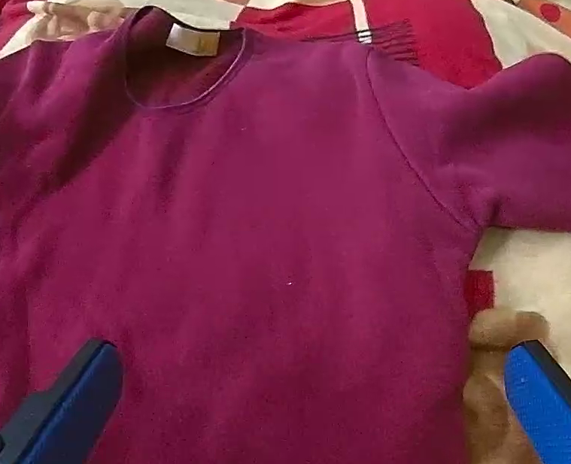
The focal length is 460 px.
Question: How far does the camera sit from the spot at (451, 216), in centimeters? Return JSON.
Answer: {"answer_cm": 22.9}

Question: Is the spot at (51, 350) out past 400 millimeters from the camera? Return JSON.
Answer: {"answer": false}

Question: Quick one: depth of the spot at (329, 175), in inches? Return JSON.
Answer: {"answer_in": 10.4}

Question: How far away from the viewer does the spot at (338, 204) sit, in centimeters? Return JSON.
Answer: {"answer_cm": 25.1}

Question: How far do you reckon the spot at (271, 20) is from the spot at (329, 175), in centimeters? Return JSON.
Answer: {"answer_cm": 27.8}

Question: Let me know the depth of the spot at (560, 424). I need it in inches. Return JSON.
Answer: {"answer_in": 3.0}

